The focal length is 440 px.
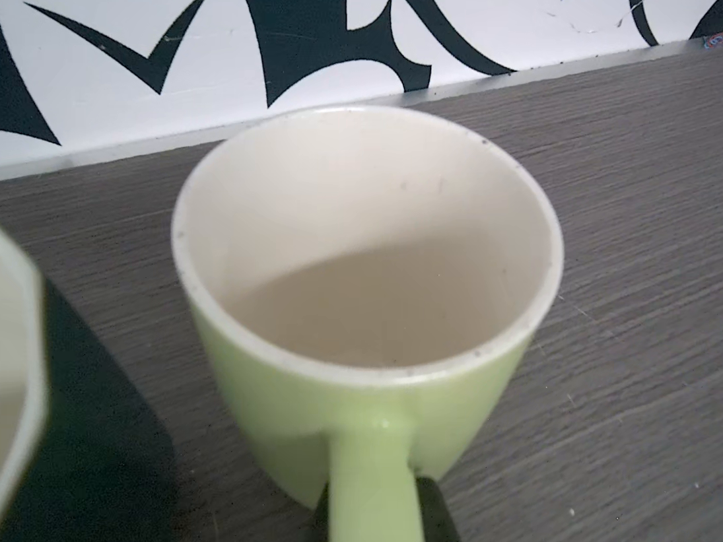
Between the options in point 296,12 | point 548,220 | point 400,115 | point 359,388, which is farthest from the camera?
point 296,12

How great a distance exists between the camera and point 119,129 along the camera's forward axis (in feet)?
0.884

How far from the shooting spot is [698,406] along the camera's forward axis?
0.189 meters

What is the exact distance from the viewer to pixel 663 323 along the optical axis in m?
0.210

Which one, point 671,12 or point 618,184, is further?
point 671,12

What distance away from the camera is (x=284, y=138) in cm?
11.8

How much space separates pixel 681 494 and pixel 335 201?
171 millimetres

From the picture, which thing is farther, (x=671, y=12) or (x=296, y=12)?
(x=671, y=12)

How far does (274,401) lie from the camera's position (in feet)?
0.275

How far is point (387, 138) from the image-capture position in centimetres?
12.4

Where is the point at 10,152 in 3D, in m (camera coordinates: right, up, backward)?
(-0.200, 0.064, -0.258)

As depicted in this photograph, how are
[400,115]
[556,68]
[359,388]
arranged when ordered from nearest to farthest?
1. [359,388]
2. [400,115]
3. [556,68]

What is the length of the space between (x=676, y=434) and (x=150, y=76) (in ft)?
1.022

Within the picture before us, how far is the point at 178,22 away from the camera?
238mm

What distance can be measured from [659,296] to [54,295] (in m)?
0.247

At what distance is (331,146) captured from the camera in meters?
0.124

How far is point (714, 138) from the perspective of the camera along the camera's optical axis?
287 millimetres

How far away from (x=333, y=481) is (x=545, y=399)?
14.1cm

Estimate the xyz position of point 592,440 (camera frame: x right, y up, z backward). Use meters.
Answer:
(0.095, -0.064, -0.180)

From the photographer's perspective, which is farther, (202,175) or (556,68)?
(556,68)

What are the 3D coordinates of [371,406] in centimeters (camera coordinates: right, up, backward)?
(0.2, -2.2, -7.7)

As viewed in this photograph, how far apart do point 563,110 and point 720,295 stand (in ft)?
0.463

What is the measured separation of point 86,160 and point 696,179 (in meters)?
0.368
